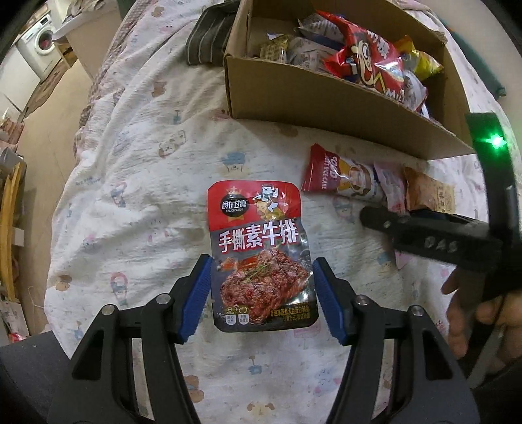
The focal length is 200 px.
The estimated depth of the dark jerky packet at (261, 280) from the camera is 10.4 cm.
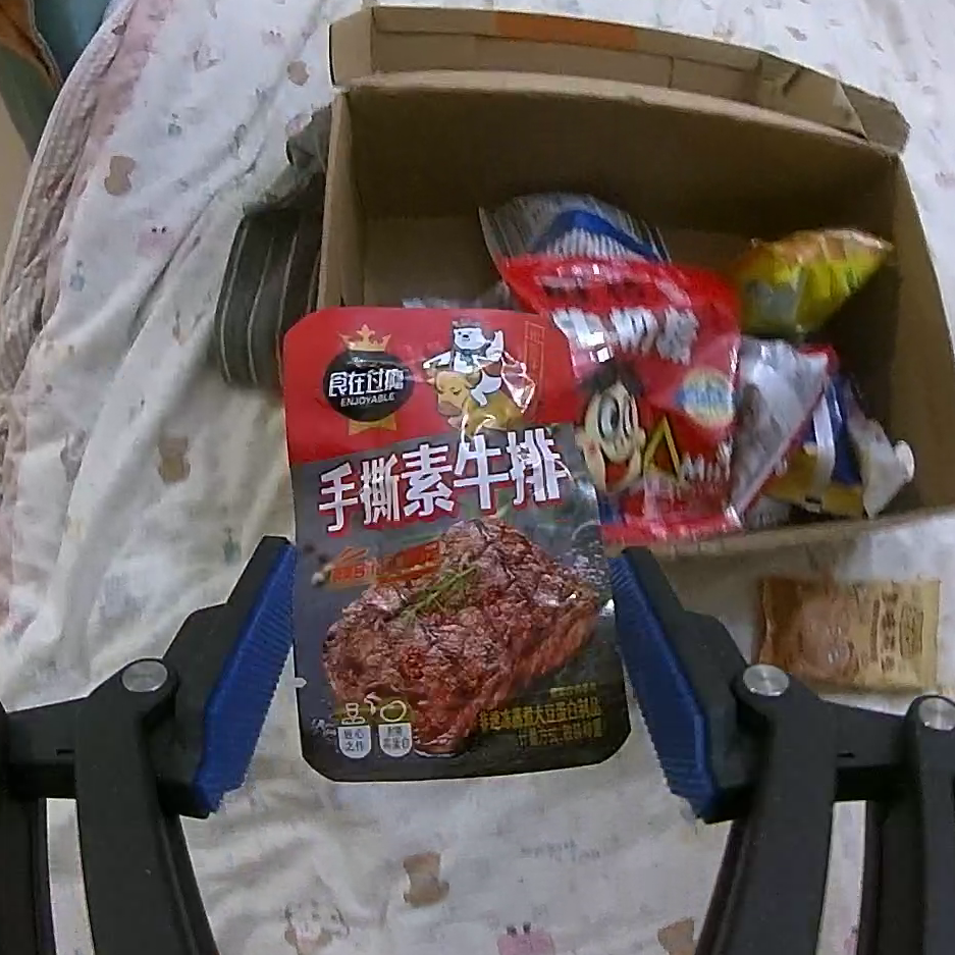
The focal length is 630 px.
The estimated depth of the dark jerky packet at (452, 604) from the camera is 10.6 cm.
